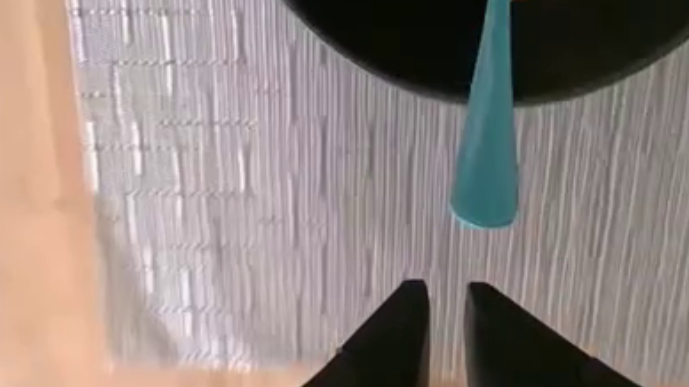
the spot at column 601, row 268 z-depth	25.4 centimeters
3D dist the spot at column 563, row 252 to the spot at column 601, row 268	1.9 centimeters
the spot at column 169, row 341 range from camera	29.9 centimeters
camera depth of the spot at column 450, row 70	20.1 centimeters
